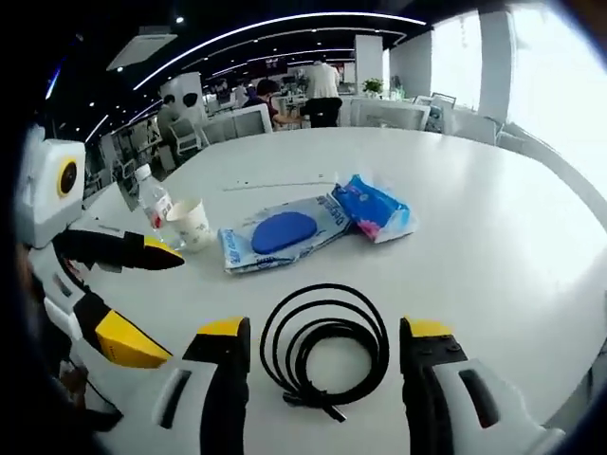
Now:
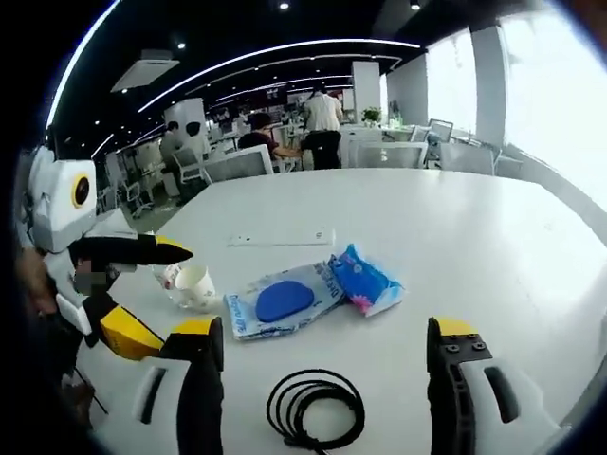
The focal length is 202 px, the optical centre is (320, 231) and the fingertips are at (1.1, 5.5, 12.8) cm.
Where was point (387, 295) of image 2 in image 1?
[397, 219]
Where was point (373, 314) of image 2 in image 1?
[382, 241]
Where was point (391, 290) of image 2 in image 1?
[401, 213]
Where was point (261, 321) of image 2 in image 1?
[257, 253]
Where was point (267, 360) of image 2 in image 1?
[263, 294]
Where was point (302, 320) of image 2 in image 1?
[303, 249]
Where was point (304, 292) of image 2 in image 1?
[306, 222]
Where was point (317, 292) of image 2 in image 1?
[320, 221]
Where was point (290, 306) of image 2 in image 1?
[290, 236]
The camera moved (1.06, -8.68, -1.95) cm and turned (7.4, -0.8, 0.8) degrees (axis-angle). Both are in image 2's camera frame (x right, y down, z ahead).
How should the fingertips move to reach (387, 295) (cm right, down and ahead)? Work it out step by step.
Match in image 1: (397, 219)
Lens distortion: too large to triangulate
Depth by eye: about 31.1 cm
Right of the camera: about 11.2 cm
Down from the camera: about 10.6 cm
Offset = (right, down, depth) - fingertips = (11.2, 10.6, 31.1) - (1.1, 5.5, 12.8) = (10.1, 5.1, 18.3) cm
If I closed now, would that point be between the fingertips? no
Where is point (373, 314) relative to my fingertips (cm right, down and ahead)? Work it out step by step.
Match in image 1: (382, 241)
Lens distortion: too large to triangulate
Depth by eye: about 31.5 cm
Right of the camera: about 9.0 cm
Down from the camera: about 14.0 cm
Offset = (right, down, depth) - fingertips = (9.0, 14.0, 31.5) - (1.1, 5.5, 12.8) = (7.9, 8.5, 18.7) cm
If I closed now, would that point be between the fingertips? no
